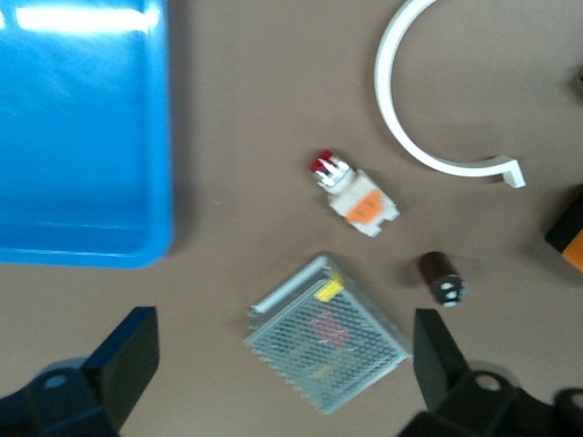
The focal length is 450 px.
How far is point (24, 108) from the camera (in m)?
0.369
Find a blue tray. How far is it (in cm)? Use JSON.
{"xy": [58, 178], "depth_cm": 38.5}
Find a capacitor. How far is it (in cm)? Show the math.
Pixel: (446, 286)
Endpoints: (424, 255), (459, 303)
Apparent size = √((459 − 424)² + (303 − 255)²) = 59 px
Real size ≈ 5.1 cm
Distance from the camera = focal length × real size ÷ apparent size = 450 × 5.1 ÷ 59 = 38.9 cm
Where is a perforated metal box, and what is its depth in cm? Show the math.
Pixel: (322, 332)
Endpoints: (278, 288), (369, 386)
Apparent size = √((369 − 278)² + (386 − 288)²) = 134 px
Real size ≈ 12.1 cm
Distance from the camera = focal length × real size ÷ apparent size = 450 × 12.1 ÷ 134 = 40.6 cm
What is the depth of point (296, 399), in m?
0.453
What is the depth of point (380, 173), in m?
0.391
